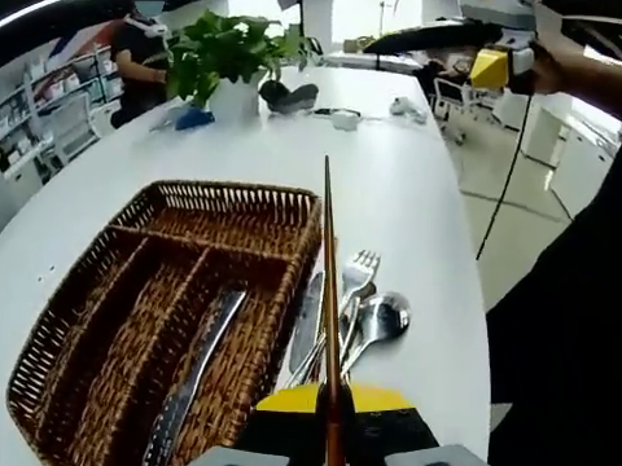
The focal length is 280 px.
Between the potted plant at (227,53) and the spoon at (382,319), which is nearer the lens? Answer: The spoon.
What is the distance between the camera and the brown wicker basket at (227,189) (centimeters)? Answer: 31.6 cm.
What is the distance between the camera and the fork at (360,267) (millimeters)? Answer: 268 mm.
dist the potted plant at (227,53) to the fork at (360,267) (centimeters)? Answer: 54.6 cm.
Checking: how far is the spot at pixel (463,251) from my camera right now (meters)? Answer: 0.292 m.
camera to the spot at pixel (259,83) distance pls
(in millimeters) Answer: 671 mm.
